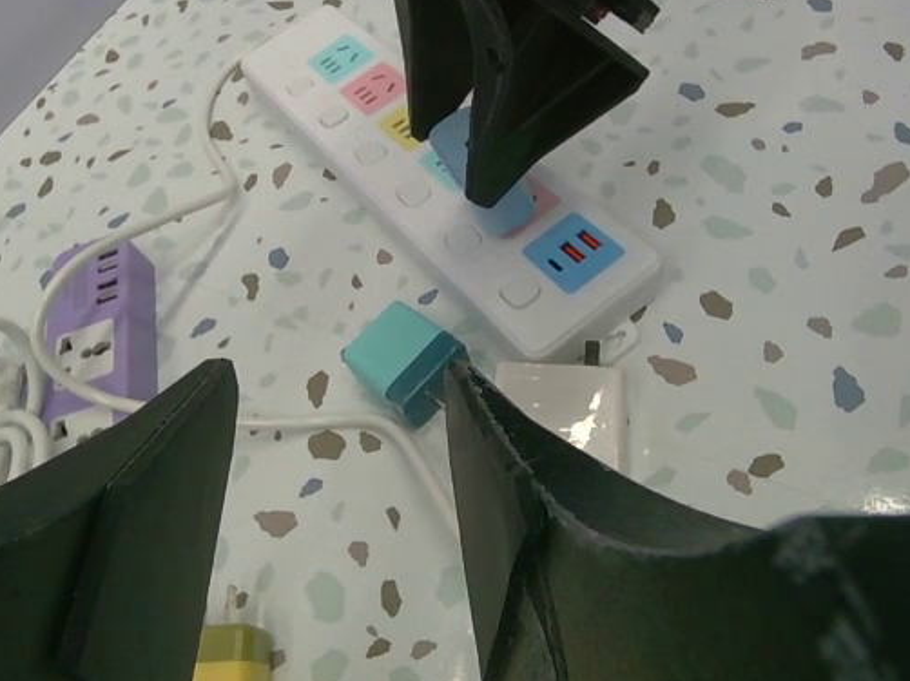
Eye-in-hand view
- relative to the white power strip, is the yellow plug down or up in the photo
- down
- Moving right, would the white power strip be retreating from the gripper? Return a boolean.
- true
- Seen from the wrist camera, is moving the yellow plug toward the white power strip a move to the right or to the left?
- right
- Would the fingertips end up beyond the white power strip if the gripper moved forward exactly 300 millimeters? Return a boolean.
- true
